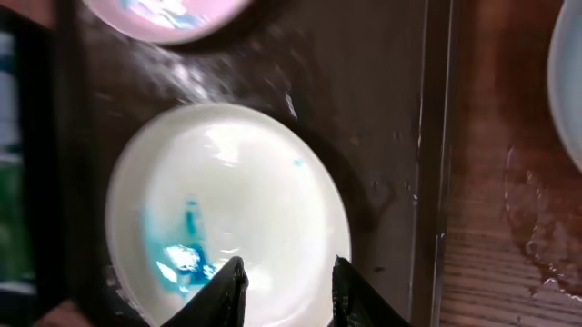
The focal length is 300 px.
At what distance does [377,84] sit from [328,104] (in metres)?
0.033

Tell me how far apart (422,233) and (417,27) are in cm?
12.5

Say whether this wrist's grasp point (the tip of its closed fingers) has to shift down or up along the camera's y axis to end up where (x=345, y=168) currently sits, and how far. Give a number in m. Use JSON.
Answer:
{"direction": "up", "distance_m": 0.031}

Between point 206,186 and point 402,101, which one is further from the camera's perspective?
point 206,186

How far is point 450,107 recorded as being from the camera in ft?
0.564

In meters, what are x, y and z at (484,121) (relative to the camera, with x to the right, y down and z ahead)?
(0.112, -0.024, 0.168)

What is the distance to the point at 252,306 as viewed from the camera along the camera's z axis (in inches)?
8.59

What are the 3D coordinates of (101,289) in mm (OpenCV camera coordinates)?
(-169, 115, 264)

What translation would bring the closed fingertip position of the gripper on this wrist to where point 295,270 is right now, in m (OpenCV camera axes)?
(0.005, 0.041, 0.112)

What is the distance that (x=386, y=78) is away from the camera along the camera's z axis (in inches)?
7.13

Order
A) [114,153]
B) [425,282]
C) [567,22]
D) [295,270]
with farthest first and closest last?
[114,153] > [295,270] > [425,282] > [567,22]

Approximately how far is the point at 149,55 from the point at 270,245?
0.174 metres

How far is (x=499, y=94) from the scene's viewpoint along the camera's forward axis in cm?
16.5

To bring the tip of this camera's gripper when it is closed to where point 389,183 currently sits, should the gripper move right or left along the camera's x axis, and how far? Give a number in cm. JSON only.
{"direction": "right", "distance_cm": 6.4}

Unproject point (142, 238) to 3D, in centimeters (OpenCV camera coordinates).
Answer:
(-12.0, 6.3, 24.2)

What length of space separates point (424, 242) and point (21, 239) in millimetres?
297

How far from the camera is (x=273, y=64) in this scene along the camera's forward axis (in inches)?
7.94

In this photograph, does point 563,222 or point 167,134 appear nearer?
point 563,222

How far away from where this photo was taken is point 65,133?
253mm

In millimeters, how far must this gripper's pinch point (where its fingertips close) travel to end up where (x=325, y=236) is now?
106

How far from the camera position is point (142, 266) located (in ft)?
0.796

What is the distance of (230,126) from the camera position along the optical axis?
21.1 cm

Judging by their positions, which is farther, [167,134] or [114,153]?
[114,153]

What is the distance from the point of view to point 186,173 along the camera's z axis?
0.739ft

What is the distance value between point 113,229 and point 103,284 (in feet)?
0.204

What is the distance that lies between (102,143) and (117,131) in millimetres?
20

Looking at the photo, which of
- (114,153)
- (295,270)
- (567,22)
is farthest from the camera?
(114,153)
